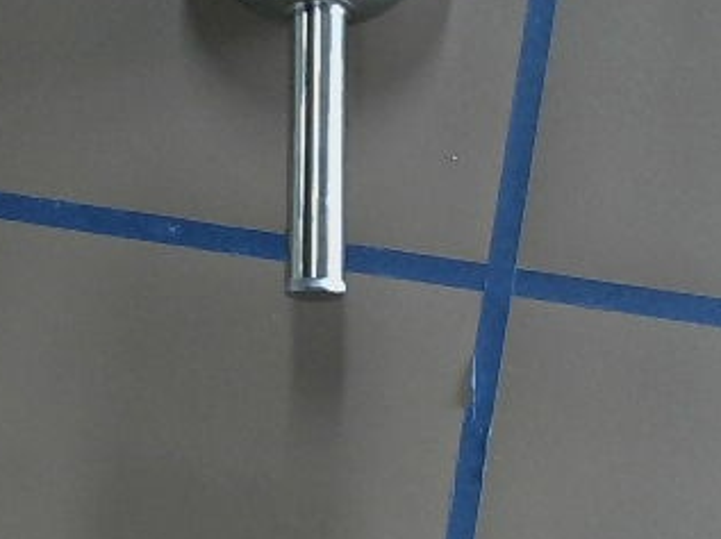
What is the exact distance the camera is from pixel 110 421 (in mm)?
375

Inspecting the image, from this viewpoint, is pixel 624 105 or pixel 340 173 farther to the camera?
pixel 624 105

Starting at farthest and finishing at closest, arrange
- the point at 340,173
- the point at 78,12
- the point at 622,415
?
the point at 78,12 → the point at 622,415 → the point at 340,173

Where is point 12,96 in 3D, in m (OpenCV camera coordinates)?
(-0.126, -0.063, 0.390)

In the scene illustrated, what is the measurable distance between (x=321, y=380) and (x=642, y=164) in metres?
0.137

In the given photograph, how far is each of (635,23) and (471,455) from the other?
6.50 inches

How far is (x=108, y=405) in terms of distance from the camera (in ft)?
1.233

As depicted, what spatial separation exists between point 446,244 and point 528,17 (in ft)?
0.288

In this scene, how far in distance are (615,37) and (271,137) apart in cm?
12.9

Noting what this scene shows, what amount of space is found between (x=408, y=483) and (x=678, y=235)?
0.129 m

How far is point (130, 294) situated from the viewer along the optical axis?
0.380m

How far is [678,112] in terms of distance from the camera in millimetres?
371

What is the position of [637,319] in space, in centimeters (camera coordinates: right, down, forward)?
(9.7, 1.8, 36.5)

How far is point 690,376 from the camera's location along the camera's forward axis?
362 mm

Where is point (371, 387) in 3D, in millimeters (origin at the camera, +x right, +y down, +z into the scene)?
(4, 42, 370)

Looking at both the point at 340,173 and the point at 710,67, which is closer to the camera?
the point at 340,173

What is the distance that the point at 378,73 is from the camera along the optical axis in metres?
0.381

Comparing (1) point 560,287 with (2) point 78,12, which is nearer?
(1) point 560,287

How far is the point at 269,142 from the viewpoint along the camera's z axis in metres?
0.381

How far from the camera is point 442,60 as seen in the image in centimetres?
38.0

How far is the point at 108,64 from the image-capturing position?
1.276ft

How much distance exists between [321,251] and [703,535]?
0.545 feet

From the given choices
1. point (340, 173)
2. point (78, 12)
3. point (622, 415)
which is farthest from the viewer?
point (78, 12)
